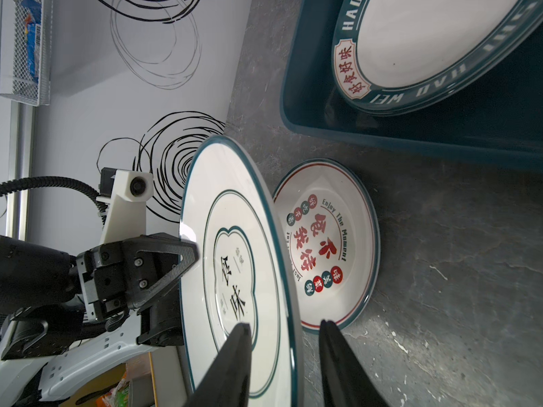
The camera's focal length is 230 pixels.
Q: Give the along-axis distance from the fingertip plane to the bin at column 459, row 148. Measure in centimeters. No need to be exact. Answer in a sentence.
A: Only counting the approach direction, the bin at column 459, row 148 is forward of the fingertip plane by 6 centimeters.
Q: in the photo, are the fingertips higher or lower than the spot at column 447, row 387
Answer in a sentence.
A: In the photo, the fingertips appear higher than the spot at column 447, row 387.
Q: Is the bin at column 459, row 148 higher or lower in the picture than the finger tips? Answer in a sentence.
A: The bin at column 459, row 148 is higher in the picture.
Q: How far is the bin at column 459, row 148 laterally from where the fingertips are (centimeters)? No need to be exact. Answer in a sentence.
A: The lateral offset of the bin at column 459, row 148 from the gripper fingertips is 10 centimeters to the right.
